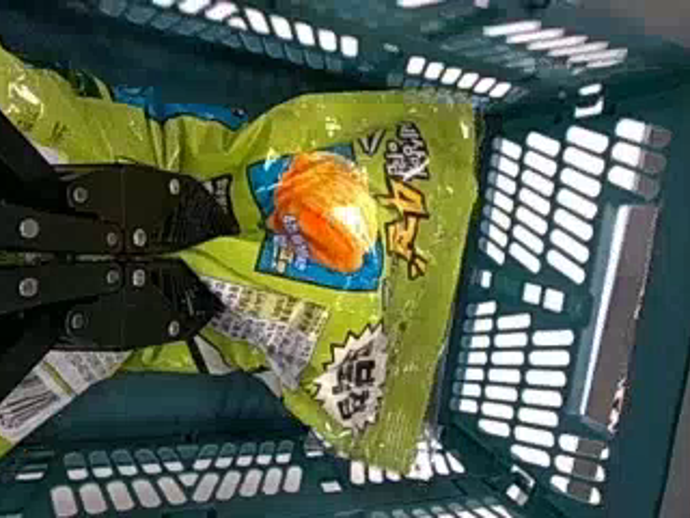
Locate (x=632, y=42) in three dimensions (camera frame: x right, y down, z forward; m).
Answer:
(0.090, -0.068, 0.139)

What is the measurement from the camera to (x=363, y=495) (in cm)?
19.7

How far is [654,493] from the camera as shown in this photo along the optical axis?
0.15 meters

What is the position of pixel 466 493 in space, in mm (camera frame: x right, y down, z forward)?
(55, 105, 205)

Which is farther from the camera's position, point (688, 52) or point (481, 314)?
point (481, 314)

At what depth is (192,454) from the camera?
218 millimetres

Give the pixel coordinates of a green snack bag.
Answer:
(423, 216)

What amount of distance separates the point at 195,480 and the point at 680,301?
0.20 metres

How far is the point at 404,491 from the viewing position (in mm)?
204

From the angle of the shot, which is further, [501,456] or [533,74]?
[501,456]

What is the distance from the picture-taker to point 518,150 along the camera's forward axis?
231 millimetres

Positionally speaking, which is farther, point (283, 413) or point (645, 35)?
point (283, 413)

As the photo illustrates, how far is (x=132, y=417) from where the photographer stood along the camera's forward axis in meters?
0.23

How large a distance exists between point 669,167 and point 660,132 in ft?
0.05

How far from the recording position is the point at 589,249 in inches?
7.29

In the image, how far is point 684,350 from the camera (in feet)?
0.46

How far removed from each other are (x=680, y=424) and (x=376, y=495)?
120mm

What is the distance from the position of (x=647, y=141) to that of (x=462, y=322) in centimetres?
13.5
